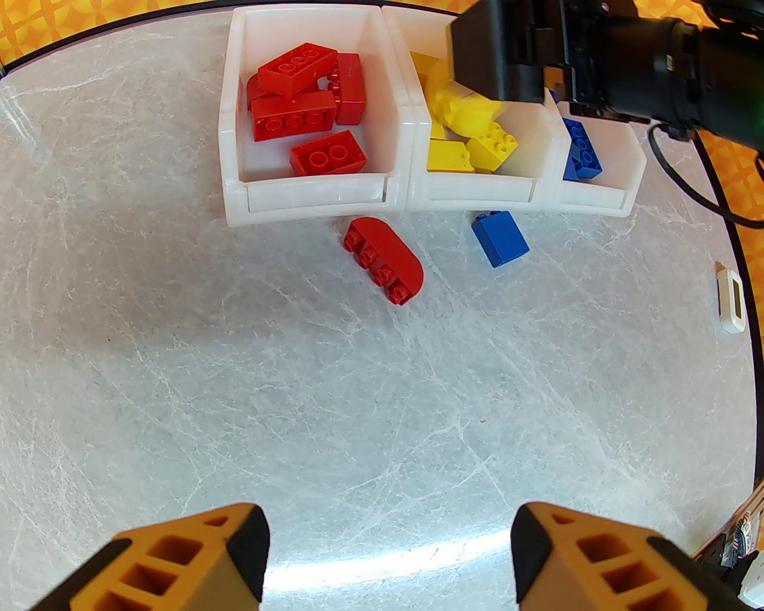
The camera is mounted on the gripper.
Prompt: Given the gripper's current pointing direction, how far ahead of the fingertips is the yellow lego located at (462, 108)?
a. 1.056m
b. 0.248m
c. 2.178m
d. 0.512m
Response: b. 0.248m

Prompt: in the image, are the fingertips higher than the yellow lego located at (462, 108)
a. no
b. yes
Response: a. no

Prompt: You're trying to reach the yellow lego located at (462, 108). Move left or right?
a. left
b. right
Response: b. right

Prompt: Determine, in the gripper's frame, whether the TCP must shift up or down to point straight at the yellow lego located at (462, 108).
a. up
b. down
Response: a. up

